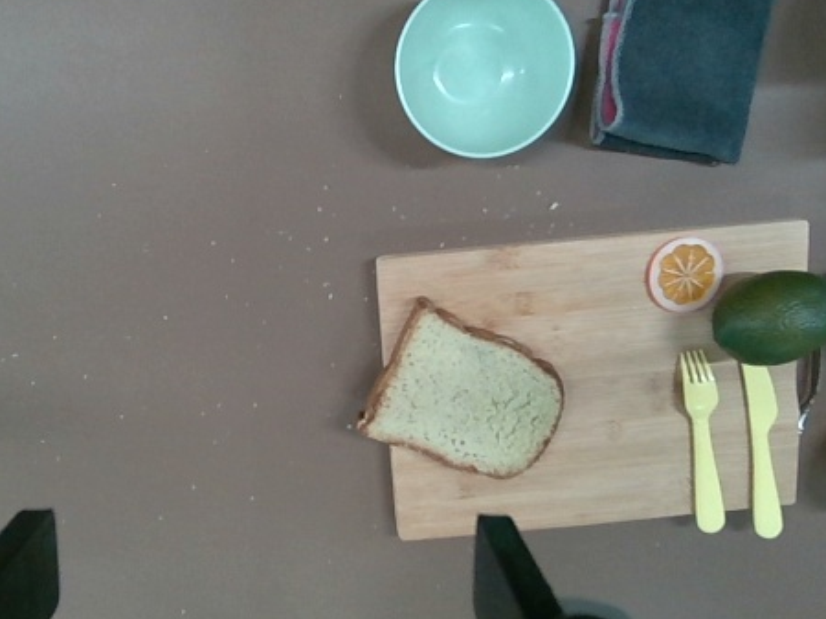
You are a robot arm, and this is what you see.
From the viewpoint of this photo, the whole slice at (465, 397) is 543 mm away.
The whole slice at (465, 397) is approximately 140 mm in width.
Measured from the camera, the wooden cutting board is 545 mm away.
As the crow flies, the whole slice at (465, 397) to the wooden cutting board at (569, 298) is 111 mm.
